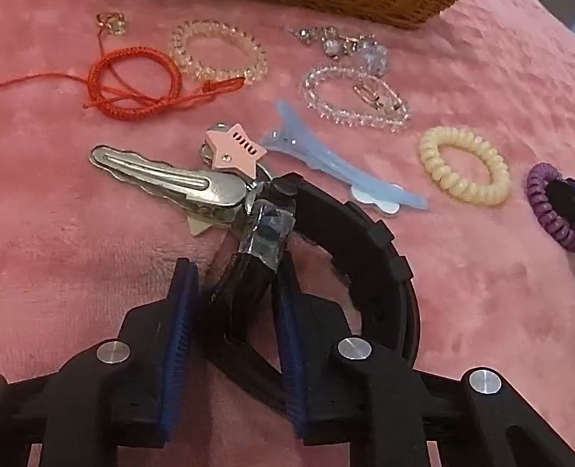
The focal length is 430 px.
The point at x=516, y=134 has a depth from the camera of 254 mm.
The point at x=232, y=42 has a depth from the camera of 206 mm.
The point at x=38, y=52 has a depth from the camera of 158 mm.
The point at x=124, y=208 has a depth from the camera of 132 mm.
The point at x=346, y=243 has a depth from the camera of 131 mm.
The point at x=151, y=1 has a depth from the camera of 210 mm.
